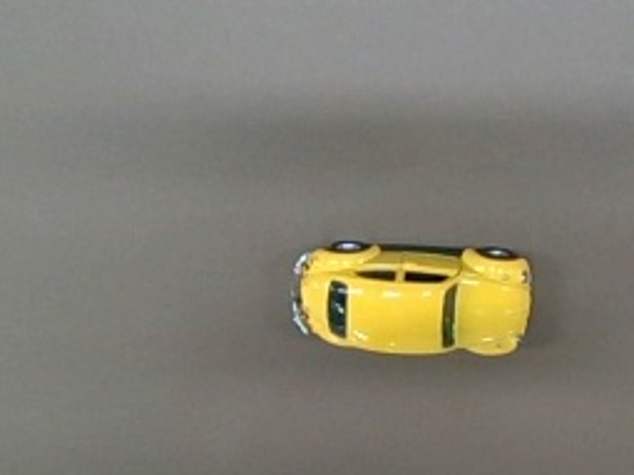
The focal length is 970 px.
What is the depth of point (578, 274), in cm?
45.1
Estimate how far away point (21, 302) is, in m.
0.463
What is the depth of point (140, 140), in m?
0.437
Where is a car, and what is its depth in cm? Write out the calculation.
Position in the image: (404, 299)
Opposite edges: (294, 293), (530, 305)
Span in pixels = sqrt((530 - 294)^2 + (305 - 293)^2) = 236 px
Actual span: about 10.7 cm
Depth = focal length * actual span / span in pixels = 970 * 10.7 / 236 = 44.0 cm
